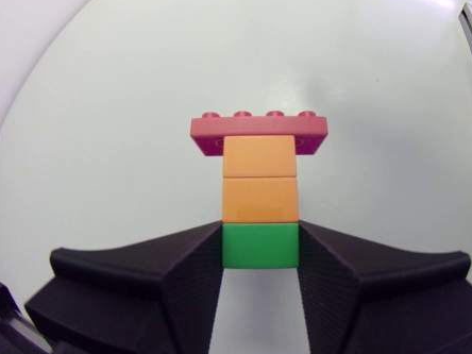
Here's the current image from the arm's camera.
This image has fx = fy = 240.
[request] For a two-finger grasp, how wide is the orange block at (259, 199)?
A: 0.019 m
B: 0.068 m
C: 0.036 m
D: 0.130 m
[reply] A
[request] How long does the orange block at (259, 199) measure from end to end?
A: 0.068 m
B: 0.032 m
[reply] B
